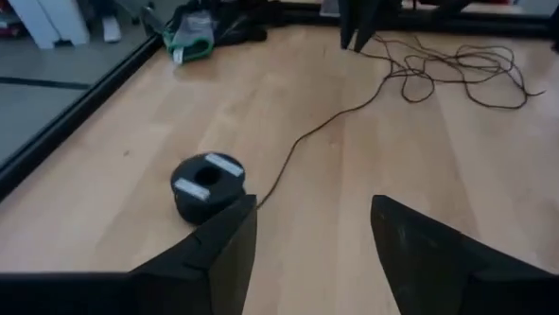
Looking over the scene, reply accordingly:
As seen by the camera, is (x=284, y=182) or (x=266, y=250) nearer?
(x=266, y=250)

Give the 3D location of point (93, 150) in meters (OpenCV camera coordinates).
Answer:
(-0.223, -0.008, 0.370)

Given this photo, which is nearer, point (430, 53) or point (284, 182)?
point (284, 182)

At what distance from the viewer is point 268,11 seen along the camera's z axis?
60.0 cm

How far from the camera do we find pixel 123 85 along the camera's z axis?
0.47 meters

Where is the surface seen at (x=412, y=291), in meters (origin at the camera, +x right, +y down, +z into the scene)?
(0.034, 0.034, 0.077)

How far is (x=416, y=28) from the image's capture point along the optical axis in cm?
57.8

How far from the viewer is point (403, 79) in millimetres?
464

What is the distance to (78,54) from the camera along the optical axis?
7.515ft

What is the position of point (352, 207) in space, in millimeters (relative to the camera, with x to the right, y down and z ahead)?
(72, 49, 300)

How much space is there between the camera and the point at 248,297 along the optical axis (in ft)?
0.79

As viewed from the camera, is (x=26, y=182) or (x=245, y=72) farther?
(x=245, y=72)

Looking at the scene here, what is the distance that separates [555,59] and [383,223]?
0.62 metres

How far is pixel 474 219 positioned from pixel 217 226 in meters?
0.29

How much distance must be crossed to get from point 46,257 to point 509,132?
20.31 inches

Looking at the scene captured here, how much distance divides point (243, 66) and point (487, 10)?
546 mm

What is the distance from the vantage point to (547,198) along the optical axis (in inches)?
11.81

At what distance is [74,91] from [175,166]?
200.5cm

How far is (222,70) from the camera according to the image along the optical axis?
0.50m

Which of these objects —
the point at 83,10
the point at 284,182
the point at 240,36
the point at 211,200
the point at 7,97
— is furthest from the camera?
the point at 83,10

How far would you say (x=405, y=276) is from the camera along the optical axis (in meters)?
0.08

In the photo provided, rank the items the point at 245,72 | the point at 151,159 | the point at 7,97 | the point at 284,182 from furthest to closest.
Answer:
1. the point at 7,97
2. the point at 245,72
3. the point at 151,159
4. the point at 284,182

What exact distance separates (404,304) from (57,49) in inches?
117.52
